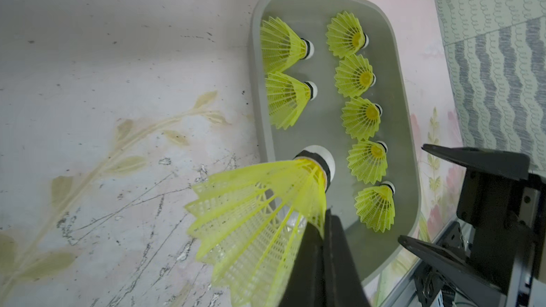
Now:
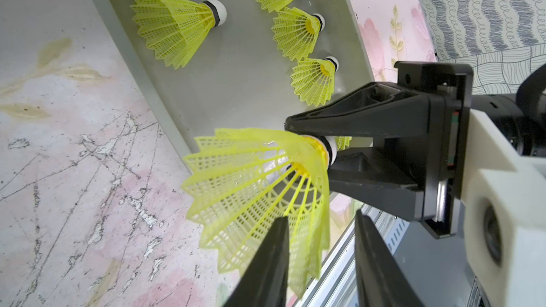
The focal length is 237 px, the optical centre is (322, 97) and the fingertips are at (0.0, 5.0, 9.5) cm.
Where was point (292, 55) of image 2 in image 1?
[353, 133]
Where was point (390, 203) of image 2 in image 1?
[480, 298]
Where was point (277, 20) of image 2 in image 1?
[348, 104]
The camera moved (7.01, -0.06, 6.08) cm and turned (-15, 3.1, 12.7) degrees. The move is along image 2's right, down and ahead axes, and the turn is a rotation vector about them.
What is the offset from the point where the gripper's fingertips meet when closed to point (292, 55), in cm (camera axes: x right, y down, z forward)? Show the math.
In image 1: (353, 133)
Lens distortion: small
With the camera's turn undone = (353, 133) rotated by (15, -3.1, -12.7) degrees = (340, 65)
Parallax in x = 340 - 292 = 48 px
Pixels from centre = 340 - 322 = 18 px
Depth = (focal length · move right - pixels from centre · move ahead) / parallax = (237 · 7.01 - 18 · 6.08) / 48 = (1661.37 - 109.44) / 48 = 1551.93 / 48 = 32.3 cm
Right of the camera ≈ -4.2 cm
Down from the camera ≈ -5.4 cm
Offset = (right, down, depth) - fingertips = (-4.2, -5.4, 32.3) - (0.0, 5.0, 9.5) = (-4.2, -10.4, 22.8) cm
Between the fingers? no
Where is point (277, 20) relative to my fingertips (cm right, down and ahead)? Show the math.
In image 1: (348, 104)
Lens distortion: small
With the camera's turn undone = (348, 104) rotated by (15, -3.1, -12.7) degrees = (330, 37)
Parallax in x = 330 - 277 = 53 px
Pixels from centre = 330 - 322 = 8 px
Depth = (focal length · move right - pixels from centre · move ahead) / parallax = (237 · 7.01 - 8 · 6.08) / 53 = (1661.37 - 48.64) / 53 = 1612.73 / 53 = 30.4 cm
Right of the camera ≈ -5.8 cm
Down from the camera ≈ -9.3 cm
Offset = (right, down, depth) - fingertips = (-5.8, -9.3, 30.4) - (0.0, 5.0, 9.5) = (-5.8, -14.3, 20.9) cm
Between the fingers? no
